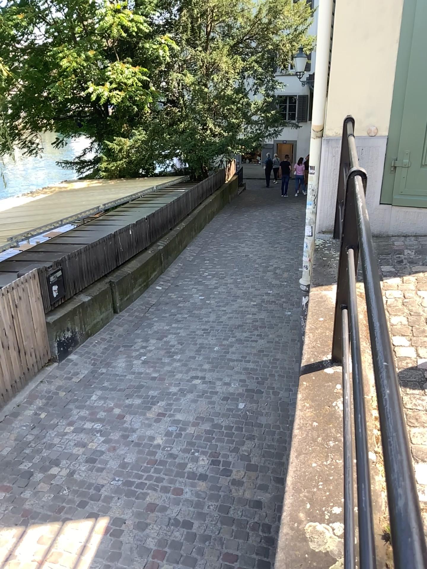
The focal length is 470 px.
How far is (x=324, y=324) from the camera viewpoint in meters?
2.67

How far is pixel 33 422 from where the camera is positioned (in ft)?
15.9

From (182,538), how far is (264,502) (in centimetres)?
70

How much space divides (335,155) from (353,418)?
300 centimetres

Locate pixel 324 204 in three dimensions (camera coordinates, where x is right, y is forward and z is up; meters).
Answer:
(0.90, 3.89, 0.64)

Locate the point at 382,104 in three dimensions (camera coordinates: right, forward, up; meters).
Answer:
(1.26, 3.55, 1.33)

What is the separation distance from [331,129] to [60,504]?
3625 millimetres

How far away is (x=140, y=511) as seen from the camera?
142 inches

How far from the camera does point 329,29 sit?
351 centimetres

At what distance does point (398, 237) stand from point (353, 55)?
1.40m

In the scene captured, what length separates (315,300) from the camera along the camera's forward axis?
2908 mm

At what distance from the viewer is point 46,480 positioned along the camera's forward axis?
3957 mm

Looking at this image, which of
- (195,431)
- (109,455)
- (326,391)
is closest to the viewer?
(326,391)

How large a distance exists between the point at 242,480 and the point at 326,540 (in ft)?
8.34

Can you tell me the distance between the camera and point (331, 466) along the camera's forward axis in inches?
69.0

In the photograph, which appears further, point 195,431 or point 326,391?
point 195,431

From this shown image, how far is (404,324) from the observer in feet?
8.59

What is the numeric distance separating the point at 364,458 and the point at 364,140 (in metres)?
3.09

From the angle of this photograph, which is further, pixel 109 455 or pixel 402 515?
pixel 109 455

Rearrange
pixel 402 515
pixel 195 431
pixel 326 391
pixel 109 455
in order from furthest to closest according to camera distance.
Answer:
pixel 195 431 → pixel 109 455 → pixel 326 391 → pixel 402 515

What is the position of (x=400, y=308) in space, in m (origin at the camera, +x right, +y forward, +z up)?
(1.09, 2.77, -0.15)

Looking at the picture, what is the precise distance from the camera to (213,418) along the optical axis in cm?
479
